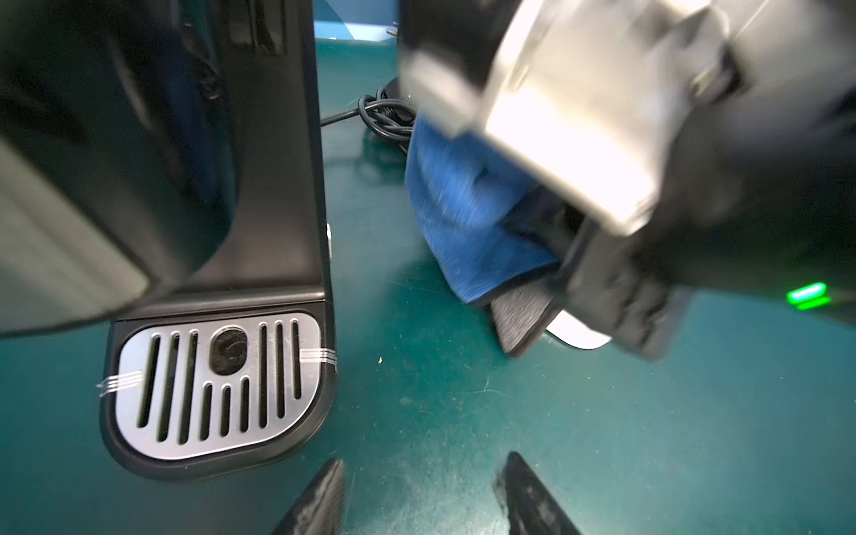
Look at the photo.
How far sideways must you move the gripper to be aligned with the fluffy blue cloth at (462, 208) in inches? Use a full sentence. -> In the left-right direction, the fluffy blue cloth at (462, 208) is displaced from the claw by 0.7 inches to the right.
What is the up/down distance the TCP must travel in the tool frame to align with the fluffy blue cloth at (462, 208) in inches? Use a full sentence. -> According to the wrist camera, the fluffy blue cloth at (462, 208) sits relative to the claw's center line at 2.0 inches up.
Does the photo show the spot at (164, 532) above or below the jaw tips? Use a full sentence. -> The spot at (164, 532) appears below the jaw tips in the photo.
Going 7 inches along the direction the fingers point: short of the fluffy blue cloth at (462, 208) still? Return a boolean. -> False
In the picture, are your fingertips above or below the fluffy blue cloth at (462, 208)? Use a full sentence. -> In the picture, the fingertips are below the fluffy blue cloth at (462, 208).
